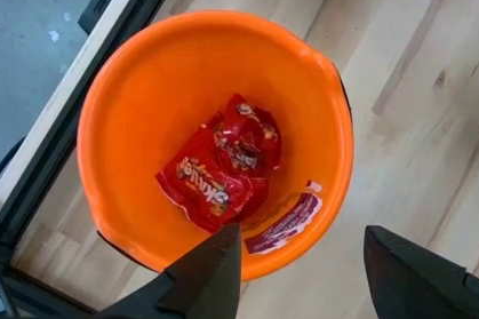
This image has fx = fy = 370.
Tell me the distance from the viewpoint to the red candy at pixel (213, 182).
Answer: Somewhere near 29.8cm.
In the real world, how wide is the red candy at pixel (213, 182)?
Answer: I'd say 10.7cm.
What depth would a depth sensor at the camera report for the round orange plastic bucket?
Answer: The depth is 25.7cm.
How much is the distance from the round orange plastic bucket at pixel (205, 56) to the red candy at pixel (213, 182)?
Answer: It comes to 9.7cm.
